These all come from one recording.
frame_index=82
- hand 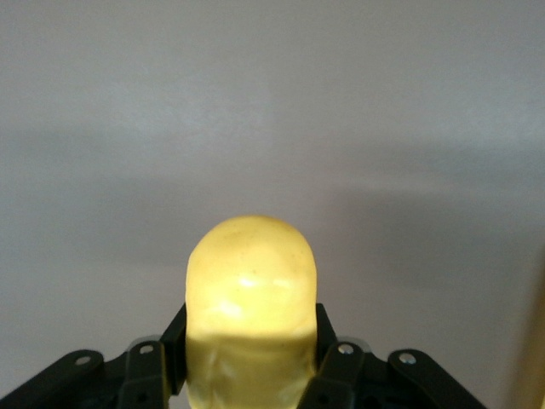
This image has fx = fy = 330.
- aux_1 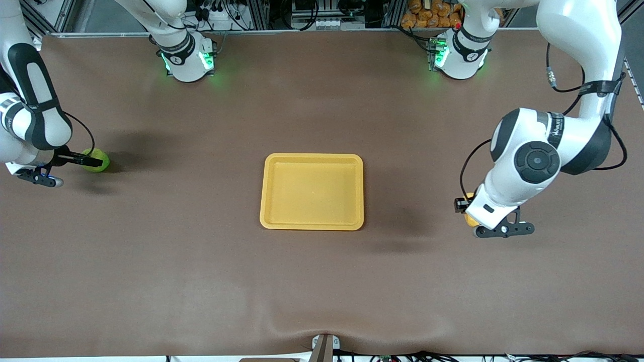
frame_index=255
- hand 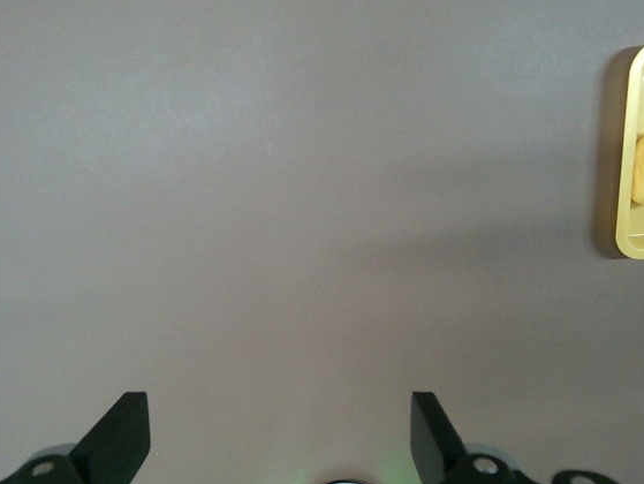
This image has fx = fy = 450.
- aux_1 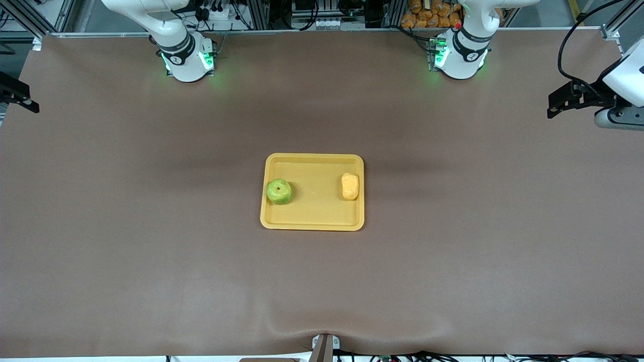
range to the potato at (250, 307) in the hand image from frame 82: 125 millimeters
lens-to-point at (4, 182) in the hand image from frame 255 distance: 595 millimeters
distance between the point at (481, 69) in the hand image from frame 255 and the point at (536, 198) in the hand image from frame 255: 177 millimeters
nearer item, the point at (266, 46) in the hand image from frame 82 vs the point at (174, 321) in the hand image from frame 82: the point at (174, 321) in the hand image from frame 82
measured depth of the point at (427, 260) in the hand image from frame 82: 331 millimeters
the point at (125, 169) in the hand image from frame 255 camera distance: 588 millimeters
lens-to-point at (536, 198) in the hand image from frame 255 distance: 585 millimeters
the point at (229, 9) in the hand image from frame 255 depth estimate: 544 millimeters
